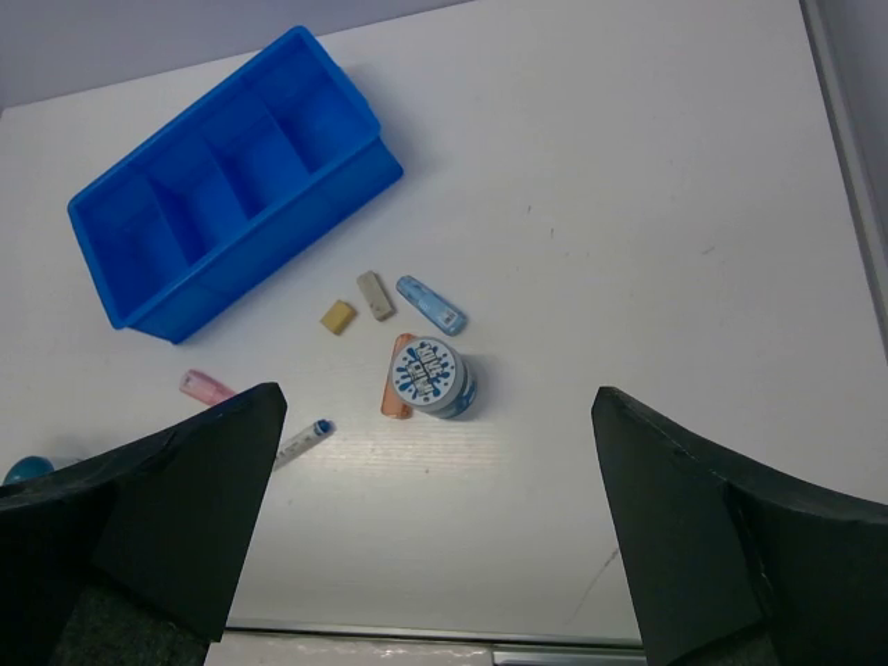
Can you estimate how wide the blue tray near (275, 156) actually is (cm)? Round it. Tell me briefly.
Width-wise, the blue tray near (275, 156) comes in at 21 centimetres.
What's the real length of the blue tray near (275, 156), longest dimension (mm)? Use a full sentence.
The object referred to as the blue tray near (275, 156) is roughly 348 millimetres long.
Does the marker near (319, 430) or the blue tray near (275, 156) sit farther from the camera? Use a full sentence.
In this photo, of the marker near (319, 430) and the blue tray near (275, 156), the more distant one is the blue tray.
